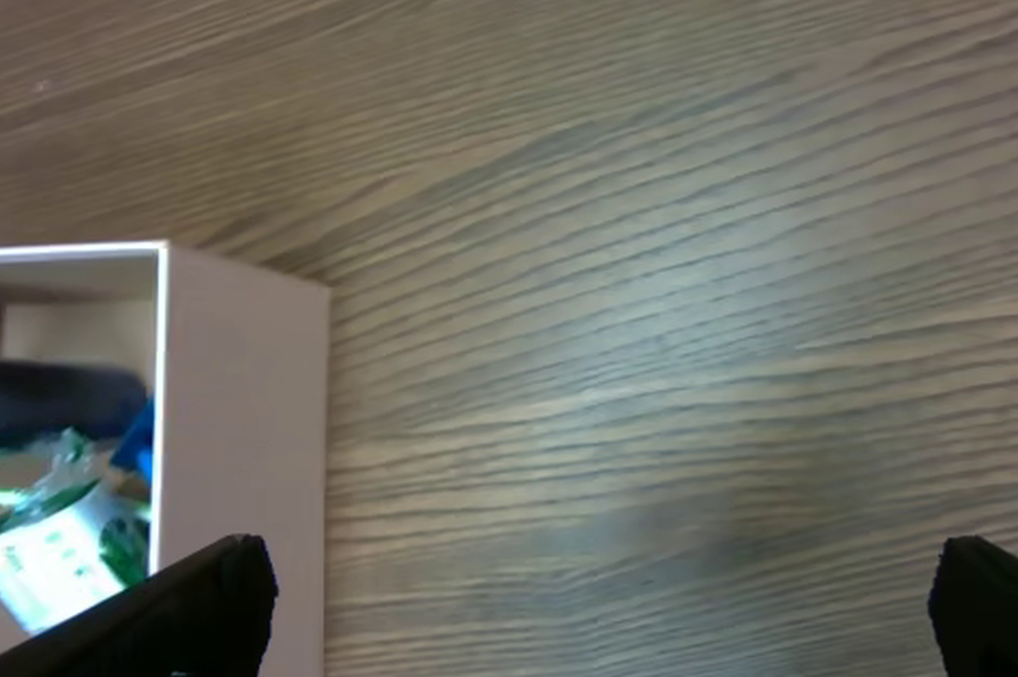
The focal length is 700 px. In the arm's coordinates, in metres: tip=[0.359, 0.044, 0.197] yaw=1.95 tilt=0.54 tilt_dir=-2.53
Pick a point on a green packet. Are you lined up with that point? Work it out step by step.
Green packet: pixel (56, 558)
Going straight down, the gripper lands at: (660, 451)
Error right in the image ≈ -0.242 m
Error up in the image ≈ -0.042 m
Image right, in the arm's axes = (cos(yaw), sin(yaw)) = (cos(1.95), sin(1.95)) = (-0.370, 0.929)
Image up, in the arm's axes = (-sin(yaw), cos(yaw)) = (-0.929, -0.370)
Move = error right × image right + error up × image up = -0.242 × (-0.370, 0.929) + (-0.042) × (-0.929, -0.370) = (0.129, -0.209) m
Target = tip + move = (0.359, 0.044) + (0.129, -0.209) = (0.488, -0.165) m
Distance to move = √(0.129² + (-0.209)²) = 0.246 m
Lined up (within 0.02 m)? 0.246 ≥ 0.02, so no
